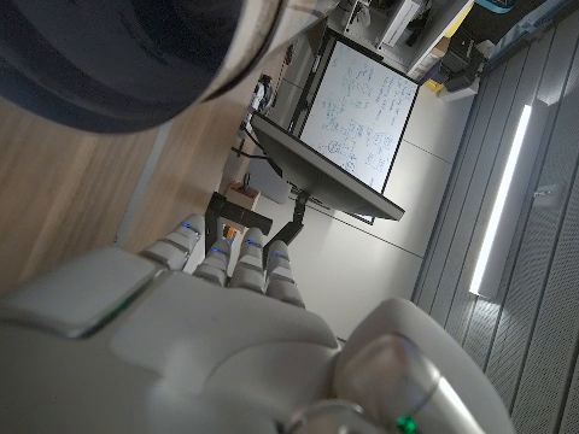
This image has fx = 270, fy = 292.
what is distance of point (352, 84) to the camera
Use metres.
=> 1.987 metres.
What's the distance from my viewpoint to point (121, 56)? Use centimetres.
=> 12.0 centimetres.
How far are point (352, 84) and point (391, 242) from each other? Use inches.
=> 46.7 inches.
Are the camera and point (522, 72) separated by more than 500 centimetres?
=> No.
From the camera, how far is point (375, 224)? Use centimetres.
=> 217.0 centimetres.
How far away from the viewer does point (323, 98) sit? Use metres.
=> 1.972 metres.
